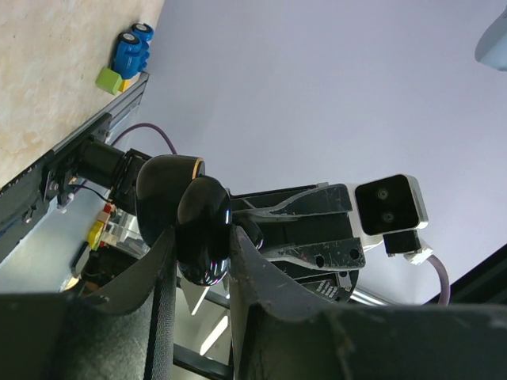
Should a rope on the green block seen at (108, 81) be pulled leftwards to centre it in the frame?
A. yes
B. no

B. no

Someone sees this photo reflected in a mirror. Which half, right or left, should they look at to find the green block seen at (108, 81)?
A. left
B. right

B. right

